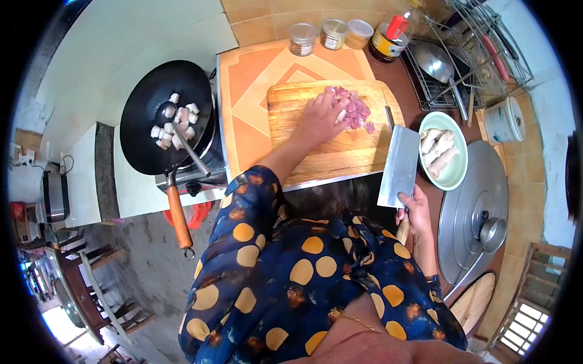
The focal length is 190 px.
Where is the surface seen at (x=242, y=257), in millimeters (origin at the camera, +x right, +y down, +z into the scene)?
(-64, 96, 205)

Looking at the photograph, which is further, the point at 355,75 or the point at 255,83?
the point at 355,75

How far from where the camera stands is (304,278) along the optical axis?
0.18 metres

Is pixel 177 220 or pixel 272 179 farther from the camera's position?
pixel 177 220

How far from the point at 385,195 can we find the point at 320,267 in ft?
0.81

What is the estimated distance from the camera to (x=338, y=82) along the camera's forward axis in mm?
487

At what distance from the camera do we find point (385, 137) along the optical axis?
48.2 cm

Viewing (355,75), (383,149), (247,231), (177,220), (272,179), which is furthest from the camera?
(355,75)

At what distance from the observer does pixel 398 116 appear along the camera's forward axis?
1.584 ft

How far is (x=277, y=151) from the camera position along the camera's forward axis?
35.3 centimetres

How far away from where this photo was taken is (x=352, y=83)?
1.584ft

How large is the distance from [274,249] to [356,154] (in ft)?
1.13

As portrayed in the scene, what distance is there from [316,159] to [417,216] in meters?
0.28

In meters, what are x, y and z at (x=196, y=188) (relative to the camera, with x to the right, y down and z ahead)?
(-0.316, 0.033, 0.536)

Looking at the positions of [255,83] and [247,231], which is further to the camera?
[255,83]

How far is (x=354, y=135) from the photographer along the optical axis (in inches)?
19.02

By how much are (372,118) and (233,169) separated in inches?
16.23

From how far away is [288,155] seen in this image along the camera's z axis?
353mm

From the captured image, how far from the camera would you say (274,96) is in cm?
47.7

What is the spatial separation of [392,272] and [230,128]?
19.76 inches

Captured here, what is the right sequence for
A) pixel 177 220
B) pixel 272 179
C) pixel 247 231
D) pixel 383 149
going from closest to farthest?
pixel 247 231, pixel 272 179, pixel 177 220, pixel 383 149

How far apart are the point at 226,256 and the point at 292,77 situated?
0.50 m

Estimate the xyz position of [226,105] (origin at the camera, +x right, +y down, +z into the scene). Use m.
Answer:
(-0.206, -0.213, 0.497)
